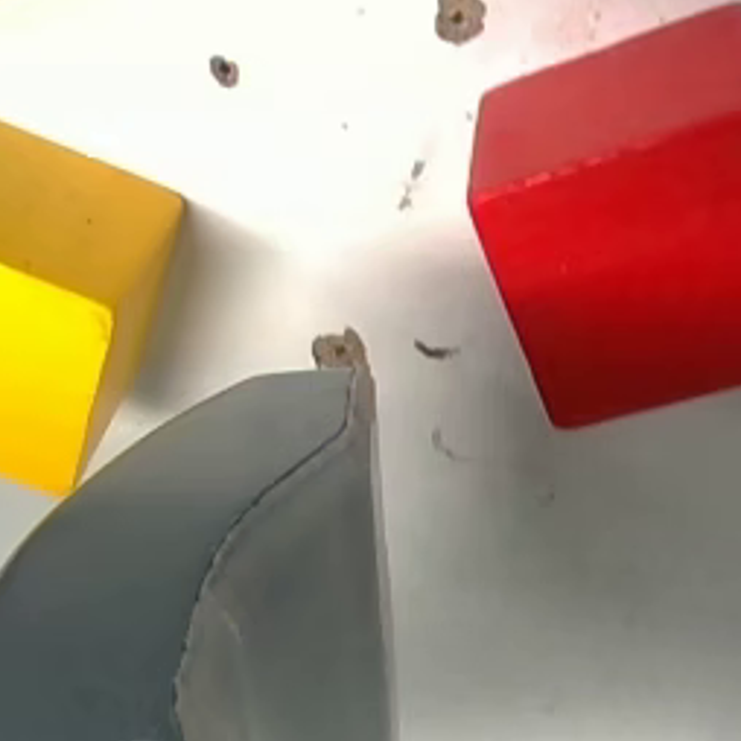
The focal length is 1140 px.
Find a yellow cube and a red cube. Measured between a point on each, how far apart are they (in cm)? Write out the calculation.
Yellow cube: at (7, 266), depth ≈ 16.5 cm
Red cube: at (637, 205), depth ≈ 14.5 cm
Difference in the image plane ≈ 8.7 cm
Depth difference = 16.5 - 14.5 = 2.0 cm
Distance = √(difference in the image plane² + depth difference²) = √(8.7² + 2.0²) = 8.9 cm
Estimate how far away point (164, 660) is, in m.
0.08
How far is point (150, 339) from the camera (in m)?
0.21
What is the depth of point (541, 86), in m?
0.17
